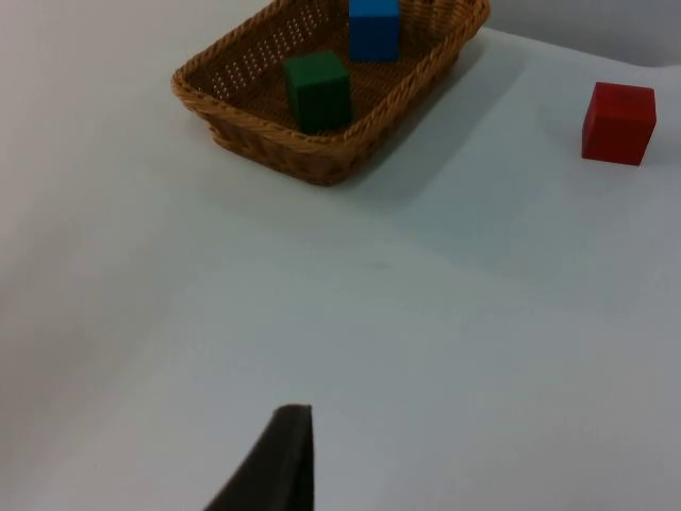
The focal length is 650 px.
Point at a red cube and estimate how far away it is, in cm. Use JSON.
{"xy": [620, 119], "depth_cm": 54.8}
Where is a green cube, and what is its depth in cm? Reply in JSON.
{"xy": [317, 79], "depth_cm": 57.0}
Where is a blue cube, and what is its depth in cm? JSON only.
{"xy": [375, 18], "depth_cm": 64.3}
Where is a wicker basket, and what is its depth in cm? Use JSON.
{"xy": [230, 84], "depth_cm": 62.5}
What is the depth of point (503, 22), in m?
0.755
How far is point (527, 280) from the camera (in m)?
0.497
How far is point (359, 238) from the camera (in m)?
0.532
